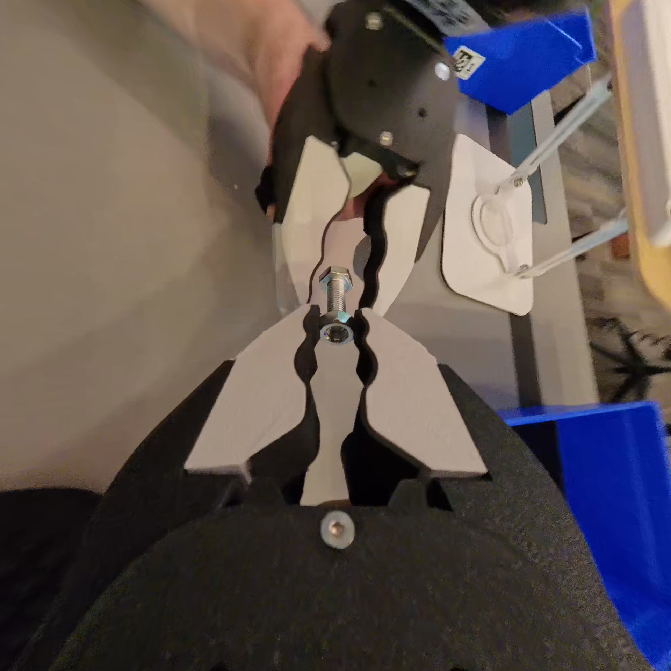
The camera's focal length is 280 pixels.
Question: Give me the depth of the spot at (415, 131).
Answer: 14 cm

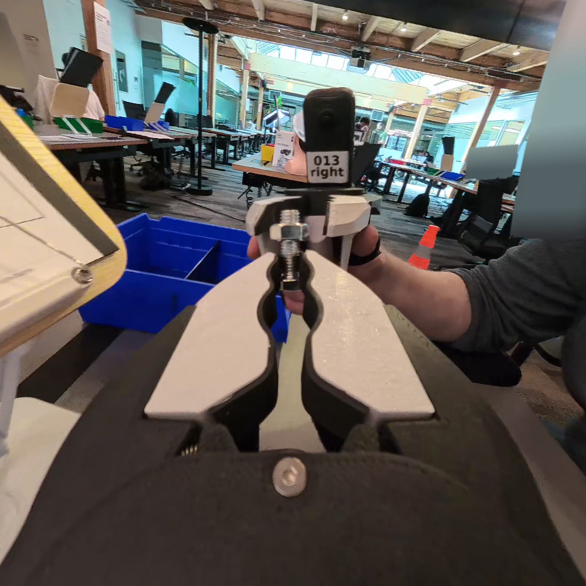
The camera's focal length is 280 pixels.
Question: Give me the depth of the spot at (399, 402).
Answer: 7 cm

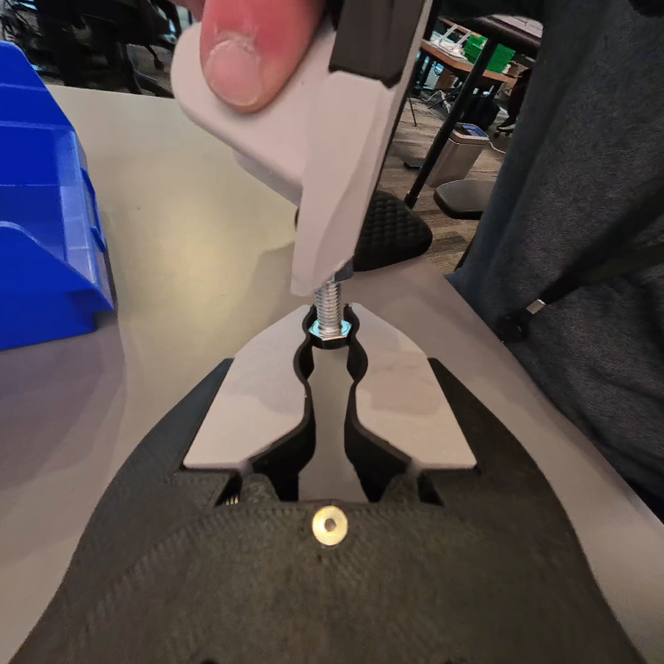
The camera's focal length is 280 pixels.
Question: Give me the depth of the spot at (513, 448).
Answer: 7 cm

